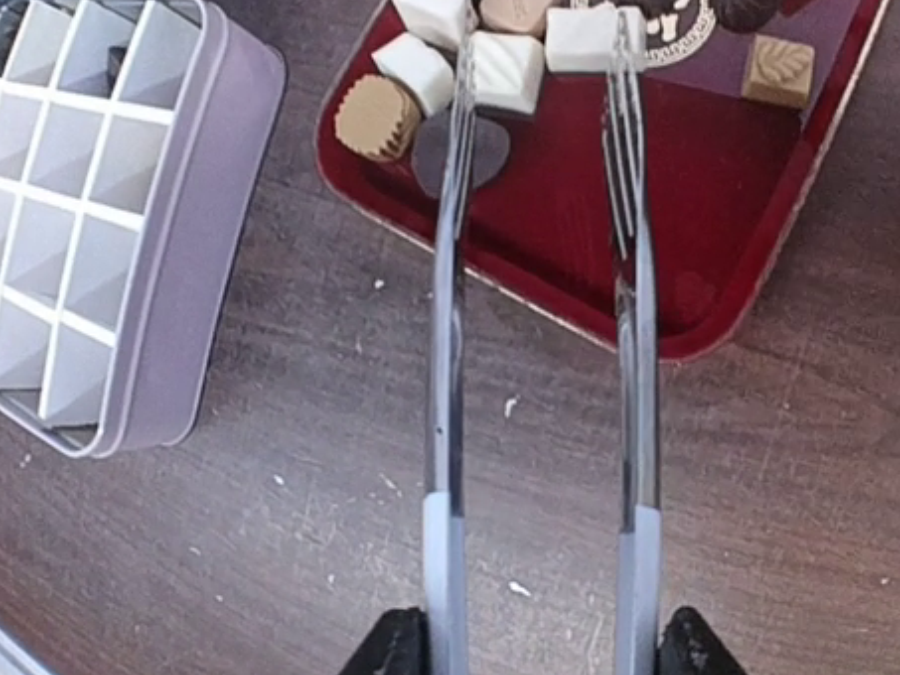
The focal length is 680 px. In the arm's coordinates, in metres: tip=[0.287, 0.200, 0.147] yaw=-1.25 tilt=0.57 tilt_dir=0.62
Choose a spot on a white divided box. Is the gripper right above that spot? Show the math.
White divided box: pixel (40, 183)
Spot straight below the gripper: (614, 482)
Error right in the picture ~ -0.234 m
Error up in the picture ~ 0.117 m
Picture right, in the arm's axes = (cos(yaw), sin(yaw)) = (cos(-1.25), sin(-1.25)) = (0.315, -0.949)
Picture up, in the arm's axes = (-sin(yaw), cos(yaw)) = (0.949, 0.315)
Move = error right * picture right + error up * picture up = -0.234 * (0.315, -0.949) + 0.117 * (0.949, 0.315) = (0.037, 0.259) m
New position = tip + move = (0.287, 0.200) + (0.037, 0.259) = (0.324, 0.459) m
Length of the move = sqrt(0.037**2 + 0.259**2) = 0.262 m
Lined up (within 0.02 m)? 0.262 >= 0.02, so no
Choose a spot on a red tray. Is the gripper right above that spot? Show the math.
Red tray: pixel (734, 163)
Spot straight below the gripper: (614, 482)
Error right in the picture ~ 0.046 m
Error up in the picture ~ 0.109 m
Picture right, in the arm's axes = (cos(yaw), sin(yaw)) = (cos(-1.25), sin(-1.25)) = (0.315, -0.949)
Picture up, in the arm's axes = (-sin(yaw), cos(yaw)) = (0.949, 0.315)
Move = error right * picture right + error up * picture up = 0.046 * (0.315, -0.949) + 0.109 * (0.949, 0.315) = (0.118, -0.009) m
New position = tip + move = (0.287, 0.200) + (0.118, -0.009) = (0.405, 0.191) m
Length of the move = sqrt(0.118**2 + (-0.009)**2) = 0.118 m
Lined up (within 0.02 m)? 0.118 >= 0.02, so no
